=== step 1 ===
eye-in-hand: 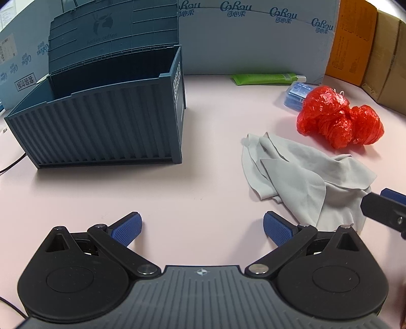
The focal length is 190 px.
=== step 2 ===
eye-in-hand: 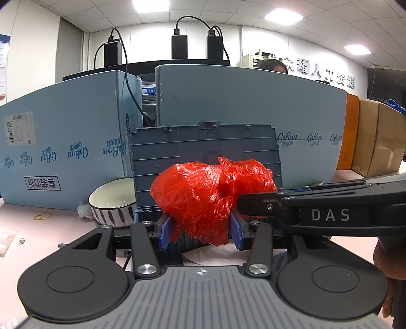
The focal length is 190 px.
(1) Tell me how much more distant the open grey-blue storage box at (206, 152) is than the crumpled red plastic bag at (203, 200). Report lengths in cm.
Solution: That's about 11.9 centimeters.
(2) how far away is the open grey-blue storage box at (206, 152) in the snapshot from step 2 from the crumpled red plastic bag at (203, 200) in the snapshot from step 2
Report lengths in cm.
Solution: I'd say 12.7 centimeters.
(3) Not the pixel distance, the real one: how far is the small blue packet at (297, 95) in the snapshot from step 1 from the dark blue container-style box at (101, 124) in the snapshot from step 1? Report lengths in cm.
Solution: Best guess: 27.1 centimeters.
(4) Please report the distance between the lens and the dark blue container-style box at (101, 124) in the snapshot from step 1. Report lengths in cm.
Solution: The dark blue container-style box at (101, 124) in the snapshot from step 1 sits about 15.3 centimeters away.
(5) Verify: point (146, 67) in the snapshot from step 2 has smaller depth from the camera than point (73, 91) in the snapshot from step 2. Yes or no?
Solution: no
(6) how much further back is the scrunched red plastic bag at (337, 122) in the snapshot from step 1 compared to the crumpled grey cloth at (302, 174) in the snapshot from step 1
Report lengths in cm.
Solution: 3.2 centimeters more distance.
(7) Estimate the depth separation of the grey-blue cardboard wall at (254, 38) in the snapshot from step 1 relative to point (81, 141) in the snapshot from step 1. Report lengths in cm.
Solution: 11.1 centimeters.
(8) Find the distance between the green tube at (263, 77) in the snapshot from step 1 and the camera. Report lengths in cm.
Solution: Close to 31.6 centimeters.
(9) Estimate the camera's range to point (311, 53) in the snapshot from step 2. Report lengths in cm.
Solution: It's roughly 351.9 centimeters from the lens.
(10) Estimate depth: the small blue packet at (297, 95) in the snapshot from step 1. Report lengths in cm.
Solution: The camera is 25.3 centimeters from the small blue packet at (297, 95) in the snapshot from step 1.
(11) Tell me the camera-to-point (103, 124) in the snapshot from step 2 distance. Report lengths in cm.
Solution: I'd say 29.9 centimeters.
